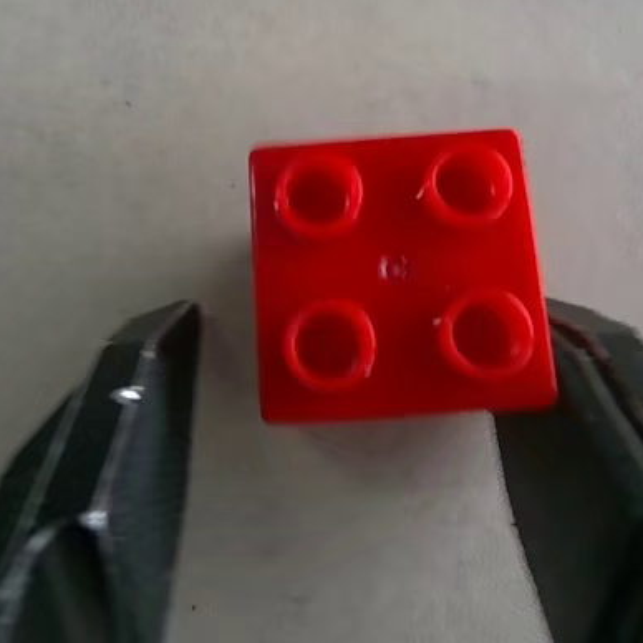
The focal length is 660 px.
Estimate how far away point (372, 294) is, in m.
0.07
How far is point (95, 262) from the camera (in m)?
0.11
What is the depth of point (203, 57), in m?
0.12
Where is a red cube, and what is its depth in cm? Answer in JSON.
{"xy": [400, 295], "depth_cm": 7.3}
